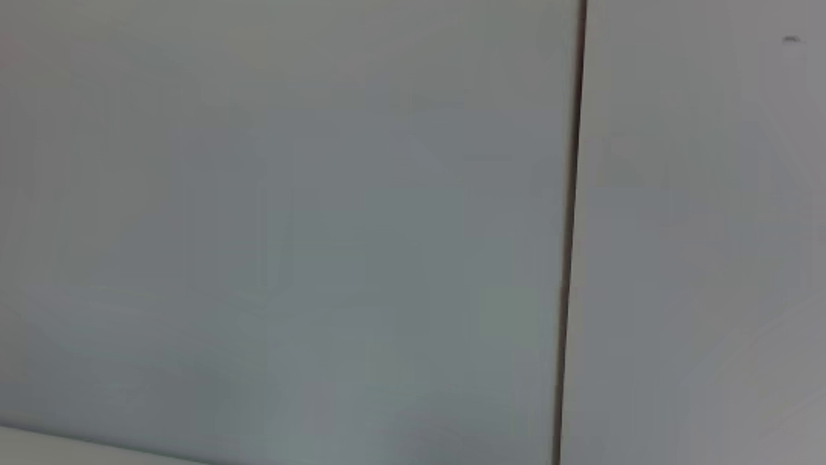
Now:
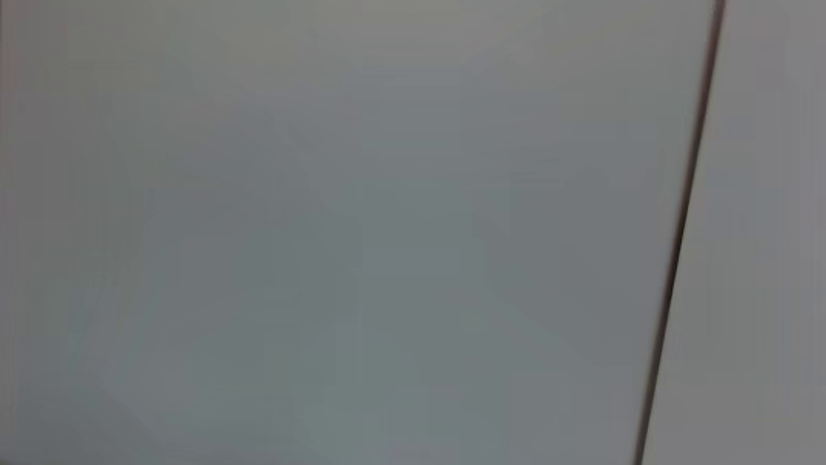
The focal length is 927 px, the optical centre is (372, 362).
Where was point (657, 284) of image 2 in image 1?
[559, 137]
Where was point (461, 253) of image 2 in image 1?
[362, 132]
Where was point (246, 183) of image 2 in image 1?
[135, 87]
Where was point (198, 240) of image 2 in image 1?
[97, 154]
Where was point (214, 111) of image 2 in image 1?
[90, 14]
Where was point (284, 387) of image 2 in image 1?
[209, 294]
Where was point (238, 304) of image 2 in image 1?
[149, 216]
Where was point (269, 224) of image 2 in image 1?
[166, 128]
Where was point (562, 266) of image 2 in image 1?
[464, 131]
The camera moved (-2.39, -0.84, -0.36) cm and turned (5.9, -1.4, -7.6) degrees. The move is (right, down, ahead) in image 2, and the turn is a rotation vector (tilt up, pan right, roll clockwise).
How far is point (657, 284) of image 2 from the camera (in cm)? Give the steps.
In image 1: (559, 137)
Lens distortion: small
With the camera's turn undone = (559, 137) rotated by (-5.9, 1.4, 7.6) degrees = (601, 262)
Disparity in x = 601 - 657 = -56 px
Pixels from centre = 601 - 372 = 229 px
Depth = (focal length · move right - pixels from centre · move ahead) / disparity = (927 · (-2.39) - 229 · (-0.36)) / (-56) = (-2215.53 - (-82.44)) / (-56) = -2133.09 / (-56) = 38.1 cm
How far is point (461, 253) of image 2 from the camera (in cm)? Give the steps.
In image 1: (362, 132)
Lens distortion: small
With the camera's turn undone = (362, 132) rotated by (-5.9, 1.4, 7.6) degrees = (408, 233)
Disparity in x = 408 - 461 = -53 px
Pixels from centre = 408 - 372 = 36 px
Depth = (focal length · move right - pixels from centre · move ahead) / disparity = (927 · (-2.39) - 36 · (-0.36)) / (-53) = (-2215.53 - (-12.96)) / (-53) = -2202.57 / (-53) = 41.6 cm
